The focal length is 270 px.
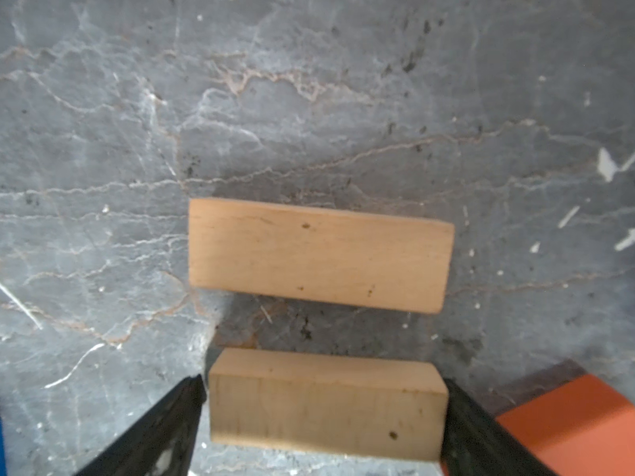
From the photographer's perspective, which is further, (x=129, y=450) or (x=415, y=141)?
(x=415, y=141)

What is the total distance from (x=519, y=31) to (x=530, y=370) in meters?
0.102

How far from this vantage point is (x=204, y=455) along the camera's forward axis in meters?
0.106

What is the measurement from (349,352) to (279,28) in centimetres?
10.1

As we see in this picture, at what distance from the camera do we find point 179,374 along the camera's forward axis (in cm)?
10.1

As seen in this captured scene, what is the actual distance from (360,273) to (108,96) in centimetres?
9.6

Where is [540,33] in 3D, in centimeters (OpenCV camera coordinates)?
(6.4, -5.5, 7.6)

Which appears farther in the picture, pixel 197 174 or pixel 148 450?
pixel 197 174

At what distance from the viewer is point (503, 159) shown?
0.270 feet

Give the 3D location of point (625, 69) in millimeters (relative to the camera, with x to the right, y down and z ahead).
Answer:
(89, -46, 77)

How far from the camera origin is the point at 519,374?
93 millimetres

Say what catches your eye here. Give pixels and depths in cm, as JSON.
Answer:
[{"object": "tan block", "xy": [327, 405], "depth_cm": 7.8}]

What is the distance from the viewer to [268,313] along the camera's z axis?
3.73 inches

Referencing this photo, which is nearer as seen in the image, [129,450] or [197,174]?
[129,450]

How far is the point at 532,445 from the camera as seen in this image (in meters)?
0.083

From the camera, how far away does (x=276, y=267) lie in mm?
77

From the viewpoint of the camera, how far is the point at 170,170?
8.9 centimetres

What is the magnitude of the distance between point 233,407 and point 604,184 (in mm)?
130
